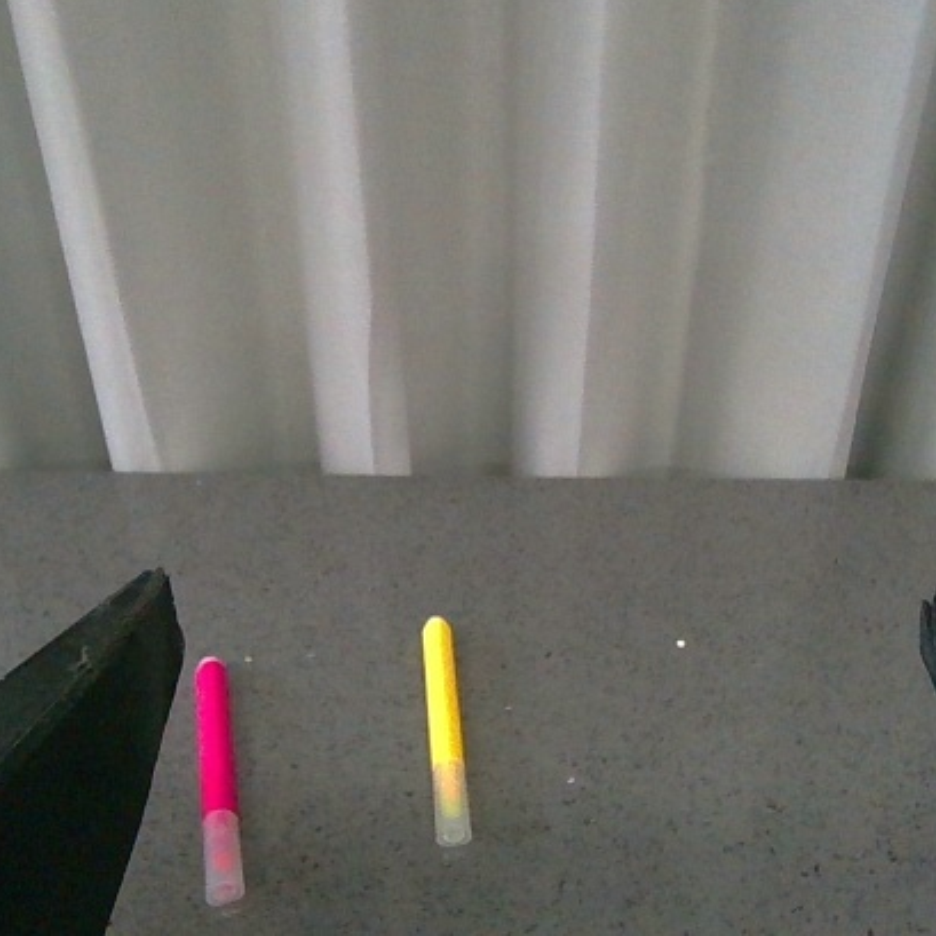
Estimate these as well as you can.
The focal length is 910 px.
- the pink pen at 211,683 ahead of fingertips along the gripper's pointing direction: 10.1 inches
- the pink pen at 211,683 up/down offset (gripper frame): 11.5 inches down
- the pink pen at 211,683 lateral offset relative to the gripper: 5.5 inches left
